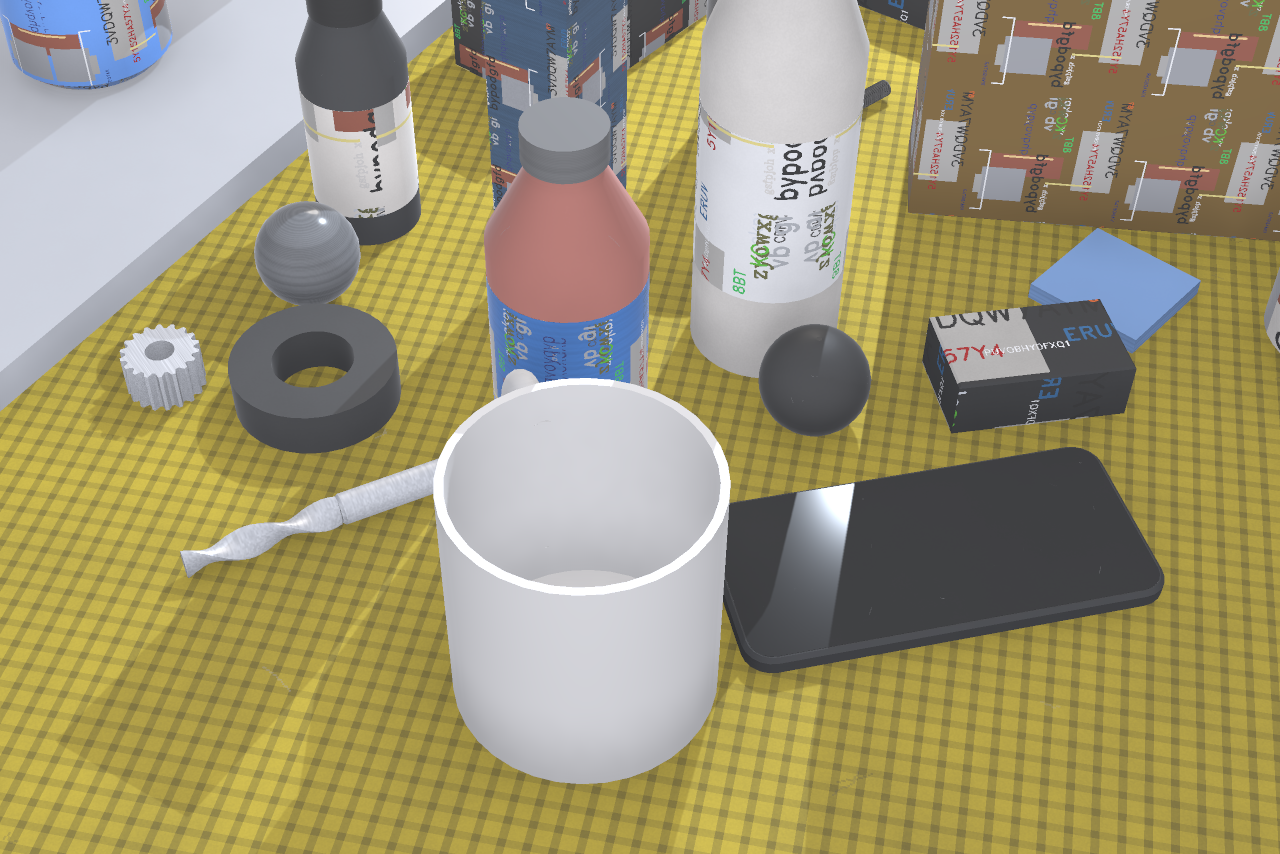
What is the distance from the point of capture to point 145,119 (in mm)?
818

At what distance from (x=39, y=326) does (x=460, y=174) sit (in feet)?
0.655

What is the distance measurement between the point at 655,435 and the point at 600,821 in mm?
125

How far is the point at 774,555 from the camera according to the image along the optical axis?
25.64 inches

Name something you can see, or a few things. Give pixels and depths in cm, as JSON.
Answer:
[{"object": "mug", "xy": [578, 524], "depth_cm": 63.3}, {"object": "phone", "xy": [931, 559], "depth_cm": 65.1}]

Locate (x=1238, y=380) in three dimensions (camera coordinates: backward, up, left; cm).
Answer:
(-73.0, 1.9, -24.0)

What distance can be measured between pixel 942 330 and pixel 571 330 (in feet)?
0.556

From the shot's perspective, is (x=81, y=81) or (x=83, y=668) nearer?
(x=83, y=668)

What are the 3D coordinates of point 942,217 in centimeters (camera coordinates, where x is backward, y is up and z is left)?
(-80.1, 9.2, -13.3)

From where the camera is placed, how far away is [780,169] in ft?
2.145

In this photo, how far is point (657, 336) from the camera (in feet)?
2.443

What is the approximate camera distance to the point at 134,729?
0.606 meters

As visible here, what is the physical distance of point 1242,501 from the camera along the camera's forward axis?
68.3cm

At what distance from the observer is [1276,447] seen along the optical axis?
2.308 ft

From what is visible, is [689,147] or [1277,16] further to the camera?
[689,147]

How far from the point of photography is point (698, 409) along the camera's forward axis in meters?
0.715

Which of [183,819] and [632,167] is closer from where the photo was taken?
[183,819]

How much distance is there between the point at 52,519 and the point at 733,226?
27.4 centimetres
